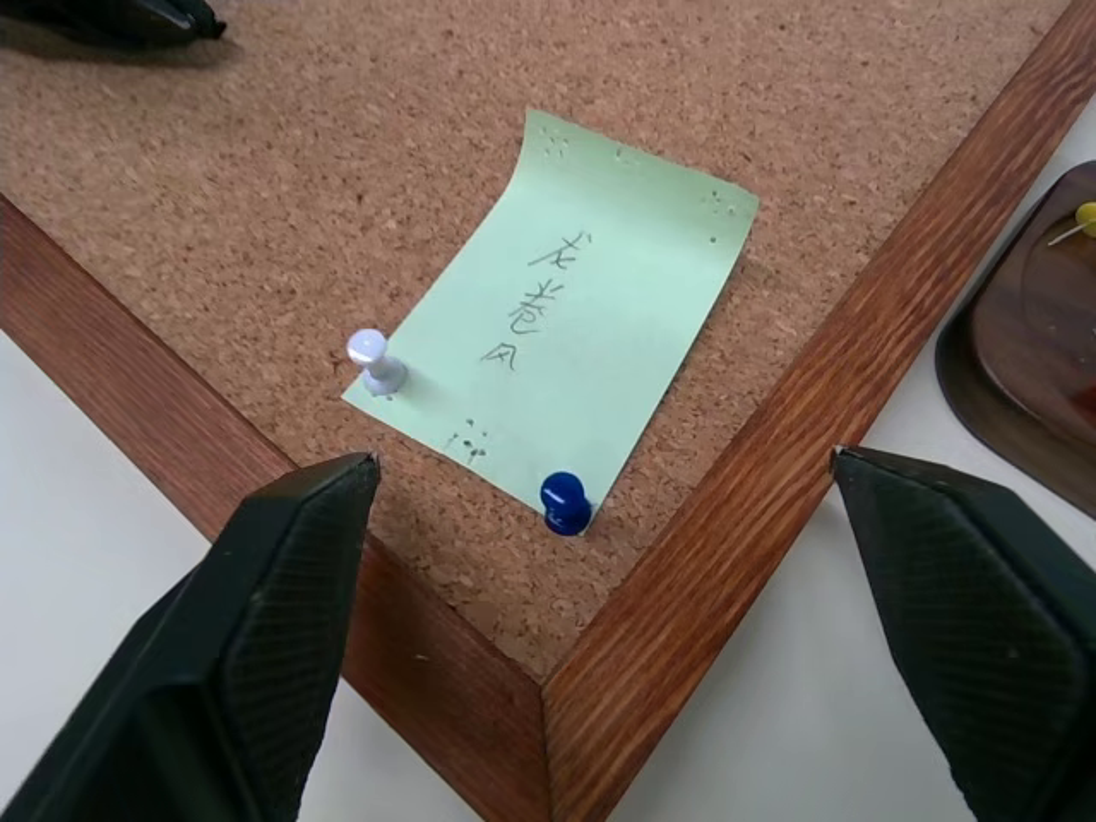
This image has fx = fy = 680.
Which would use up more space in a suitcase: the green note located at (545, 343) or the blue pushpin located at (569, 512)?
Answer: the green note
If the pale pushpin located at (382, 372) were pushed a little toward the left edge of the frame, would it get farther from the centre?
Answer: yes
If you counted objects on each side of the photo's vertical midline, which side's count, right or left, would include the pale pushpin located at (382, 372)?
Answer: left
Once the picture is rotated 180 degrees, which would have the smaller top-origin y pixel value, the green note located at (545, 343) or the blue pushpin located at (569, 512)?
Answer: the blue pushpin
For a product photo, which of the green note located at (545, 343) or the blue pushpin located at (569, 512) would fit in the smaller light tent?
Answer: the blue pushpin
